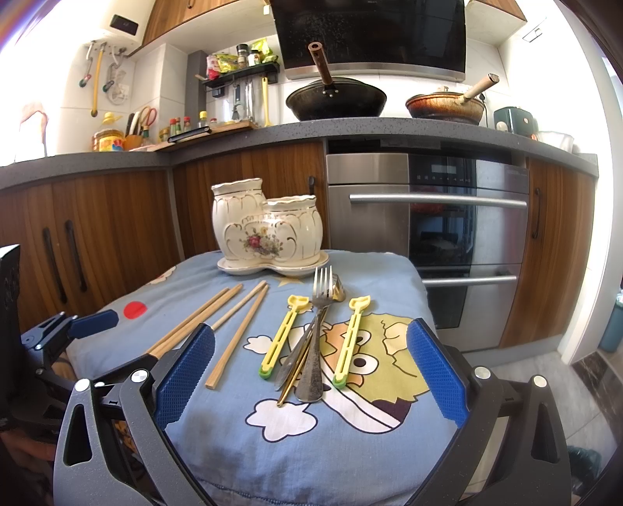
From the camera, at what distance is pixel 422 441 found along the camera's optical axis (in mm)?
99

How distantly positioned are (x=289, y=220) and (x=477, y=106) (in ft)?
2.660

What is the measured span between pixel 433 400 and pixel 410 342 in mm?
69

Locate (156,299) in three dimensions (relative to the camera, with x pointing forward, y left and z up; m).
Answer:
(0.297, 0.229, -0.063)

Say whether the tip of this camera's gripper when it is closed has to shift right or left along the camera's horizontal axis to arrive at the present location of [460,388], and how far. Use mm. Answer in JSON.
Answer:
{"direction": "right", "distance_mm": 47}

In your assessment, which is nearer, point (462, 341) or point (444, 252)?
point (444, 252)

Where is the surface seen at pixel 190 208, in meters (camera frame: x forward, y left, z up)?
(0.646, 0.364, 0.145)

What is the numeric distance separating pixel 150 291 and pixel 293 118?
103.9 centimetres

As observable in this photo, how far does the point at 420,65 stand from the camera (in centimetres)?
77.1

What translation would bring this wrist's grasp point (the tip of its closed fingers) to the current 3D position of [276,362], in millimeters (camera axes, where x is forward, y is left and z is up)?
(58, 31, -52)

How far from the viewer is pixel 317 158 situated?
21.56 inches

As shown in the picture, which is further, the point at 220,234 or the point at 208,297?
the point at 220,234

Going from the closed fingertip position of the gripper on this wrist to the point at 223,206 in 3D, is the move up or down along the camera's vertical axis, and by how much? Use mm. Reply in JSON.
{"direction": "up", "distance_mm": 111}

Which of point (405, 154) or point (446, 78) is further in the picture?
point (446, 78)

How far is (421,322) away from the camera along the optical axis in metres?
0.101

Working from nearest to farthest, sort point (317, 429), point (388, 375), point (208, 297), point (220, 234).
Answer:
1. point (317, 429)
2. point (388, 375)
3. point (208, 297)
4. point (220, 234)

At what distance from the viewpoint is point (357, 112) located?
66.7cm

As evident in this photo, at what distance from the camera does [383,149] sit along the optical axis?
0.573 m

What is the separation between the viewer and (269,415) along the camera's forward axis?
13.2 cm

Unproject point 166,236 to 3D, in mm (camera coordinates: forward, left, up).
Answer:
(627, 438, 64)

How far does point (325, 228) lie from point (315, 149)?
0.198m

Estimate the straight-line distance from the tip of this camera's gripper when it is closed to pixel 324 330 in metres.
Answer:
0.108

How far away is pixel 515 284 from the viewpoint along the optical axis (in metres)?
0.535

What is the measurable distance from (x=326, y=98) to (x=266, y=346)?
70.5 centimetres

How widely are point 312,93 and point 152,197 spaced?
57.2 centimetres

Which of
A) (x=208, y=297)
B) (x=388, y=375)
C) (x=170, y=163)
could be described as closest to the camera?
(x=388, y=375)

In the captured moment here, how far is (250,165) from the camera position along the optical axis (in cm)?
57.7
